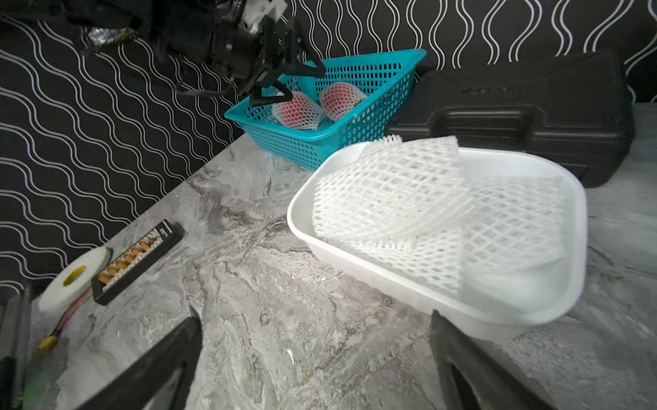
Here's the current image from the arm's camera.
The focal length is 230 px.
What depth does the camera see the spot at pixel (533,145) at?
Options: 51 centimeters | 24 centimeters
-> 24 centimeters
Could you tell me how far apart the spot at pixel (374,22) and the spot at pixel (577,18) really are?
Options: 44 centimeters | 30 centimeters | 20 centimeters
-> 30 centimeters
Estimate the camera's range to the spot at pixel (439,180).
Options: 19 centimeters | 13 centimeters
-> 19 centimeters
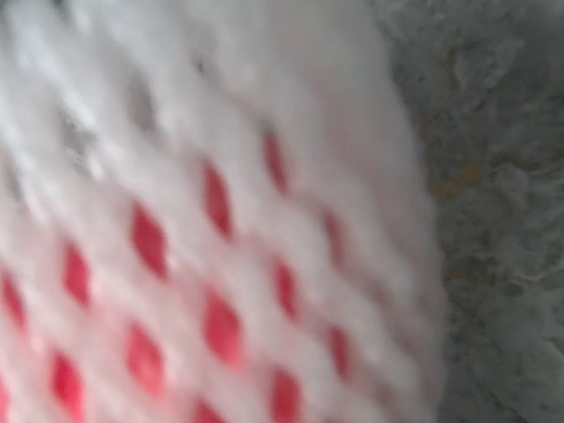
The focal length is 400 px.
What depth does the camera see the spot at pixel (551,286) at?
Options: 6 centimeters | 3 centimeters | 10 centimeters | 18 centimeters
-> 10 centimeters
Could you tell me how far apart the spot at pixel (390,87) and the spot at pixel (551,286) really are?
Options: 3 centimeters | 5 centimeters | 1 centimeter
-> 5 centimeters
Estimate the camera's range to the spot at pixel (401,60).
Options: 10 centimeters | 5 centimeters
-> 10 centimeters
